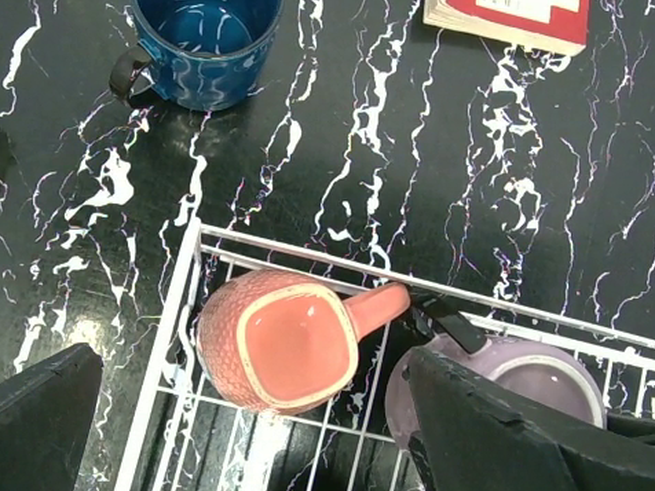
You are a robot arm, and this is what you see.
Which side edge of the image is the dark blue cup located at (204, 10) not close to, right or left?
right

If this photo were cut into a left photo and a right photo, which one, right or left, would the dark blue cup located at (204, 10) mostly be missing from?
right

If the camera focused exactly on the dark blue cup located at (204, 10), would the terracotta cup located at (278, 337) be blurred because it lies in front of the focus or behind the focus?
in front of the focus

